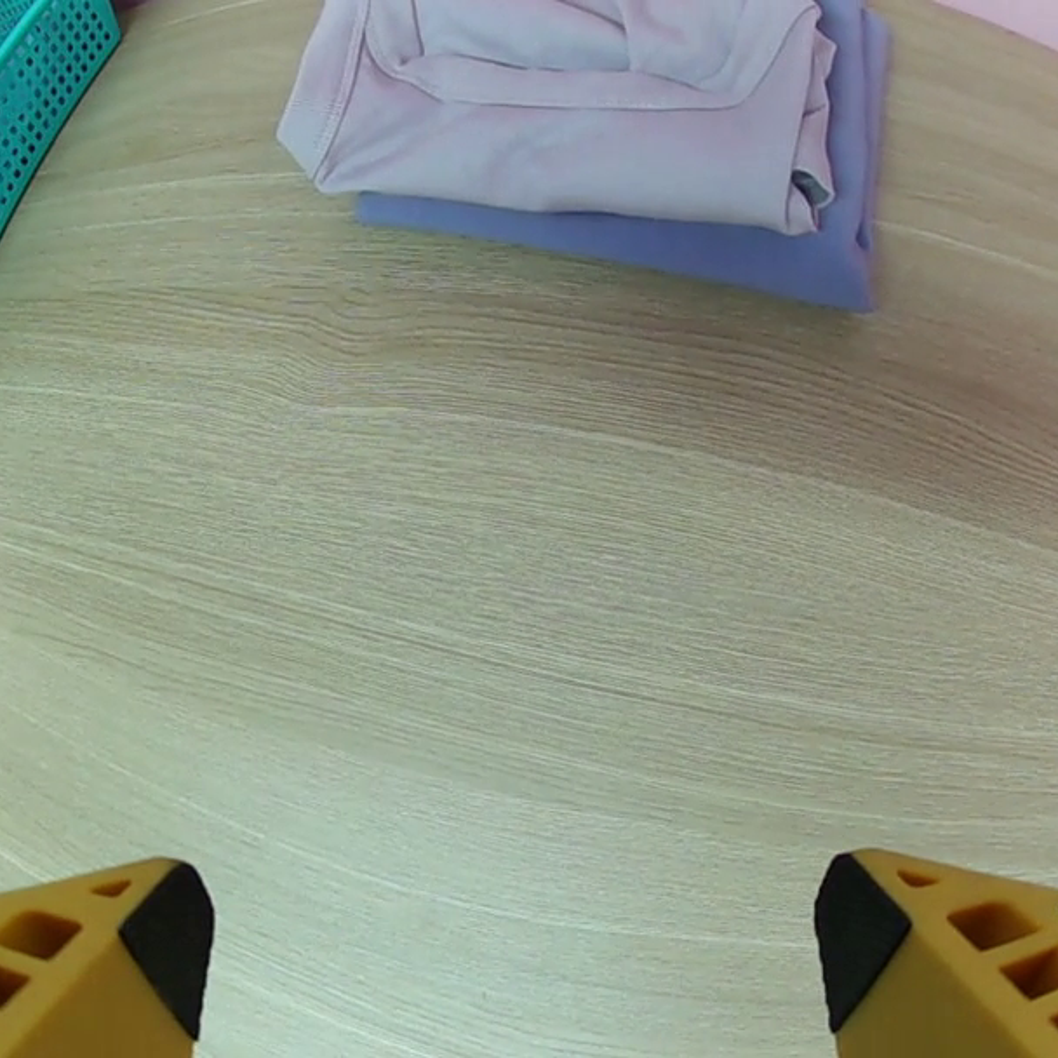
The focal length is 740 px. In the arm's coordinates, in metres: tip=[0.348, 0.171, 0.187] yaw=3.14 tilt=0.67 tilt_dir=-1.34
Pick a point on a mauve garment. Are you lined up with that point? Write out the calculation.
Mauve garment: at (642, 108)
Where the gripper would land if lowered vertically: (599, 763)
Error right in the image ≈ 0.032 m
Error up in the image ≈ 0.235 m
Image right, in the arm's axes = (cos(yaw), sin(yaw)) = (cos(3.14), sin(3.14)) = (-1.000, 0.002)
Image up, in the arm's axes = (-sin(yaw), cos(yaw)) = (-0.002, -1.000)
Move = error right × image right + error up × image up = 0.032 × (-1.000, 0.002) + 0.235 × (-0.002, -1.000) = (-0.032, -0.235) m
Target = tip + move = (0.348, 0.171) + (-0.032, -0.235) = (0.316, -0.064) m
Distance to move = √((-0.032)² + (-0.235)²) = 0.237 m
Lined up (within 0.02 m)? 0.237 ≥ 0.02, so no
